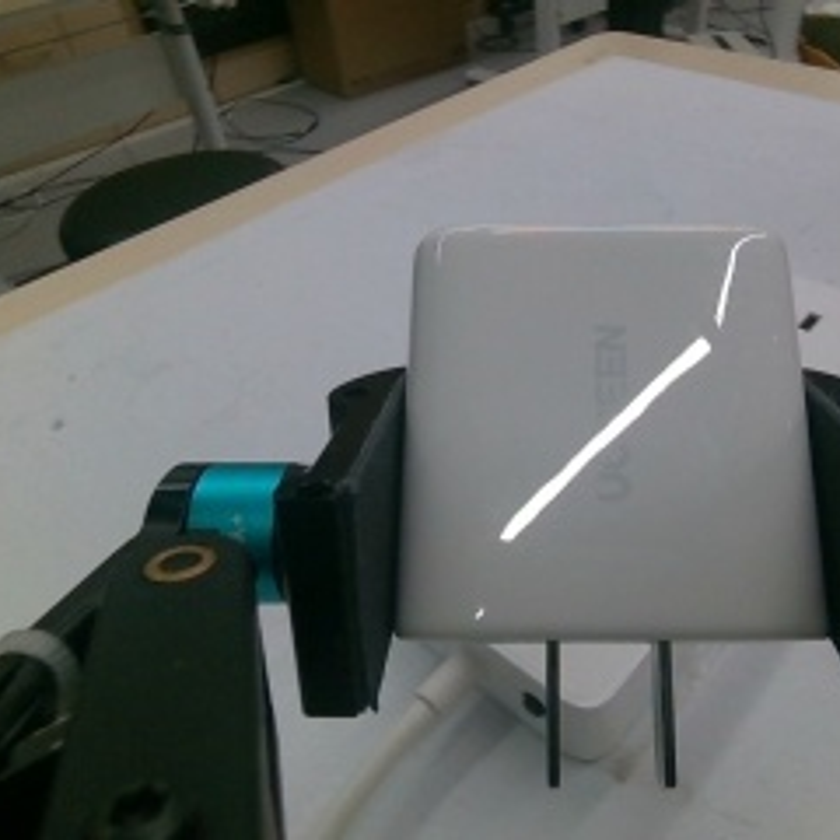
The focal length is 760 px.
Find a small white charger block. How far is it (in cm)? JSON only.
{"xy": [614, 512], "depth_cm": 8.4}
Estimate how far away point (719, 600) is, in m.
0.083
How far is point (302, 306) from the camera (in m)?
0.381
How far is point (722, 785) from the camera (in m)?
0.201
